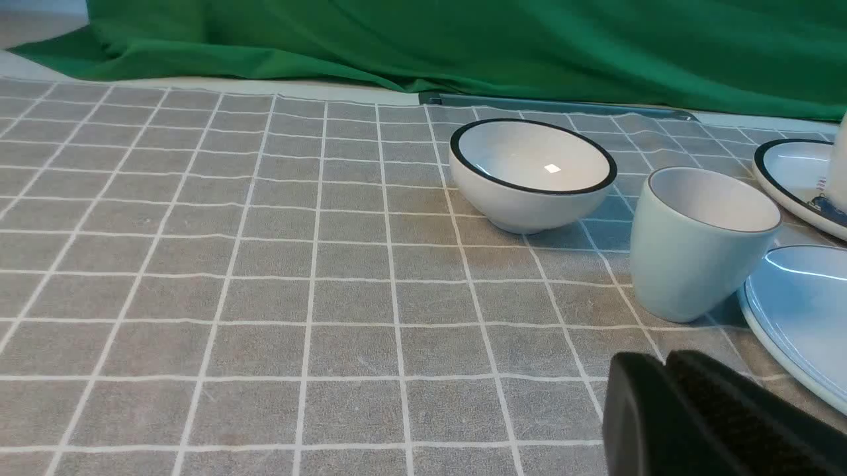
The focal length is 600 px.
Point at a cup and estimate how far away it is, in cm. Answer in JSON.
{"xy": [701, 245], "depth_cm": 31.7}
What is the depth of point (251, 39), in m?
0.593
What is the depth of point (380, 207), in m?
0.428
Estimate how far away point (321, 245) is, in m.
0.382
